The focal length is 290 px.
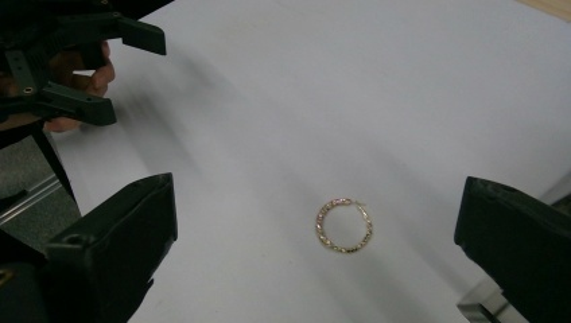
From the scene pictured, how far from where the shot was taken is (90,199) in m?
0.29

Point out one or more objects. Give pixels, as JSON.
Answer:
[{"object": "hoop", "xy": [344, 225]}]

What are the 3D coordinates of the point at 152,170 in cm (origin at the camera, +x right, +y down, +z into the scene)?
(-13.5, 0.9, 29.7)

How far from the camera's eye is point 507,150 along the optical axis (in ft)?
0.80

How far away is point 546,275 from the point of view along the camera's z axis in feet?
0.21

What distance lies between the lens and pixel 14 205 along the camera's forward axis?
43.67 inches

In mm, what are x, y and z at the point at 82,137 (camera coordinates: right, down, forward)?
(-235, -27, 337)

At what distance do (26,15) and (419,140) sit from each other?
343mm

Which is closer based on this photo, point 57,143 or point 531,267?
point 531,267

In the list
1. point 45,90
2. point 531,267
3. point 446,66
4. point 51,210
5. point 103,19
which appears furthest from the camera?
point 51,210

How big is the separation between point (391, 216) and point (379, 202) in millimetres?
14

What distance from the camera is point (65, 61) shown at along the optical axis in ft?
0.94

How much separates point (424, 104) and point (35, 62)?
0.33 m

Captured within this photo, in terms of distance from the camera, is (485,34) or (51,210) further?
(51,210)

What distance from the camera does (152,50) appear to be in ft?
0.94

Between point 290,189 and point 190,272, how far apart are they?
0.11m

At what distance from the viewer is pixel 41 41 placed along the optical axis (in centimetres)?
23.3

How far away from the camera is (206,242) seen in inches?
9.83
